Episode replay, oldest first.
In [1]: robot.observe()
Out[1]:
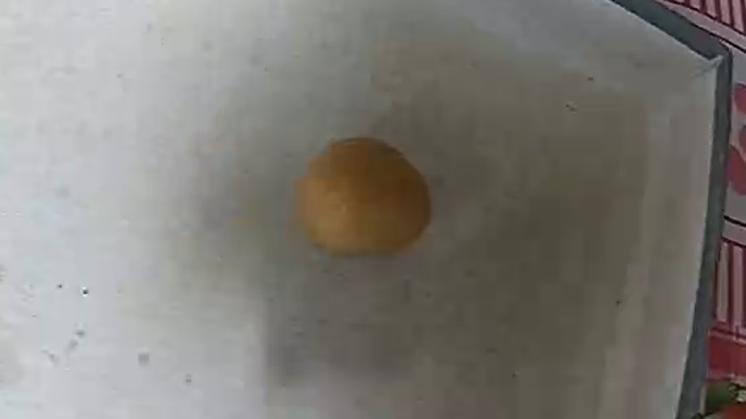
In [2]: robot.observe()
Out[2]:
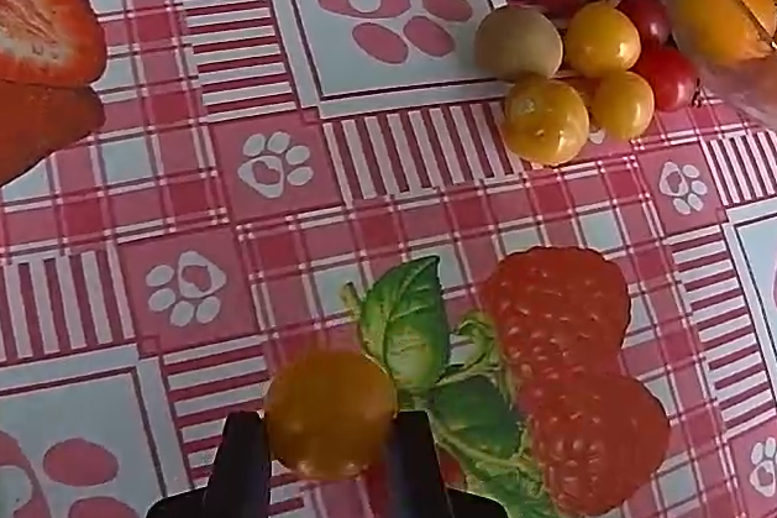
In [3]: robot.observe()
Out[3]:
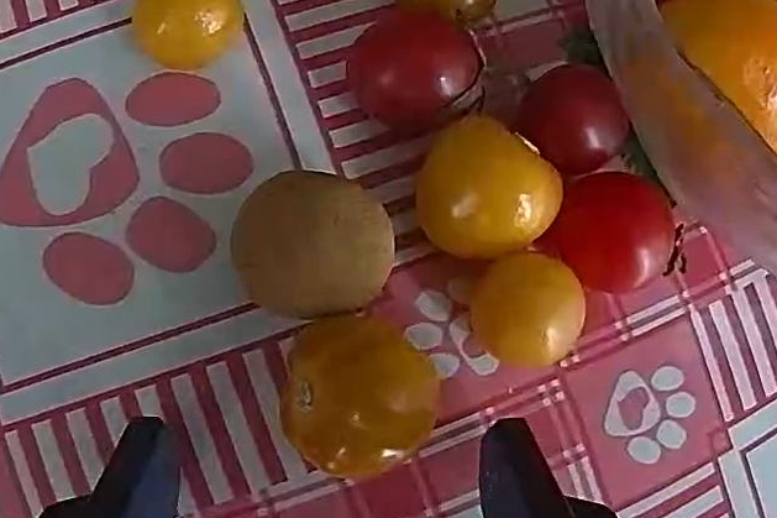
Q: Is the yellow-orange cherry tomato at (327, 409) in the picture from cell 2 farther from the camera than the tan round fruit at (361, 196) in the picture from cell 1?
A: no
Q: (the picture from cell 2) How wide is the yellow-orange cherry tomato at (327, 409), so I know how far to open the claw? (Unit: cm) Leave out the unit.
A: 2.0
